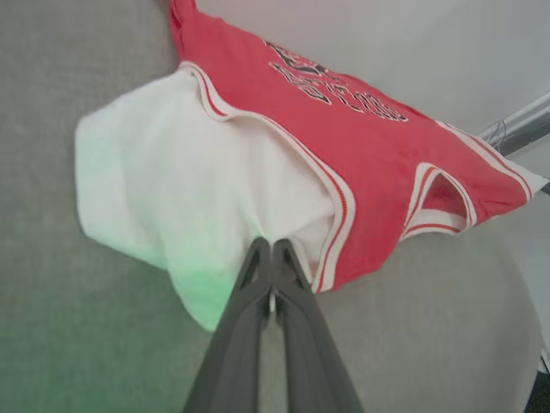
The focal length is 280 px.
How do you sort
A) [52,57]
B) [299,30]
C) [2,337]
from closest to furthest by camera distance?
[2,337] → [52,57] → [299,30]

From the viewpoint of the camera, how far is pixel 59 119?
141mm

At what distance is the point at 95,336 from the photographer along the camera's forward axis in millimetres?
111

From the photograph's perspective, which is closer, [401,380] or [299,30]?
[401,380]

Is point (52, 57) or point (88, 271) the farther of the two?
point (52, 57)

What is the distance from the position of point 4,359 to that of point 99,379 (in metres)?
0.03

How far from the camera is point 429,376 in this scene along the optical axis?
21.2 centimetres

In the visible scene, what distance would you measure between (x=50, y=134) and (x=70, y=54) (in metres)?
0.07

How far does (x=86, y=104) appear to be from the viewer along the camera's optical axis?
0.15 meters

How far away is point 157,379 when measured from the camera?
116mm

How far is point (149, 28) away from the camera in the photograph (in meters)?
0.22

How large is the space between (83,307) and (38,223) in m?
0.04

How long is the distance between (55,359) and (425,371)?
232mm

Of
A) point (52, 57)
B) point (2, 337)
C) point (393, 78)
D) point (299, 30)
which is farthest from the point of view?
point (393, 78)

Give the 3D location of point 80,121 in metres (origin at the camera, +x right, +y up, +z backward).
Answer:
(-0.100, 0.044, -0.142)

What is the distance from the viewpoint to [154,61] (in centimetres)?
20.1

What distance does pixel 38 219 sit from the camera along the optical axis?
117 mm

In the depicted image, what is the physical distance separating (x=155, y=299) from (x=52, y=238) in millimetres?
50

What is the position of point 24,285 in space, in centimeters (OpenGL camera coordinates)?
(-9.6, -3.0, -10.5)

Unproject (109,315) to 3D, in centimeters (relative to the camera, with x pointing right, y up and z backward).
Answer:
(-6.8, -4.5, -11.6)

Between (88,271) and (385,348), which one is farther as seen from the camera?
(385,348)

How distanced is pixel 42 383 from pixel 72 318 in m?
0.02

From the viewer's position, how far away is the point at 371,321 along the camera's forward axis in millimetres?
200
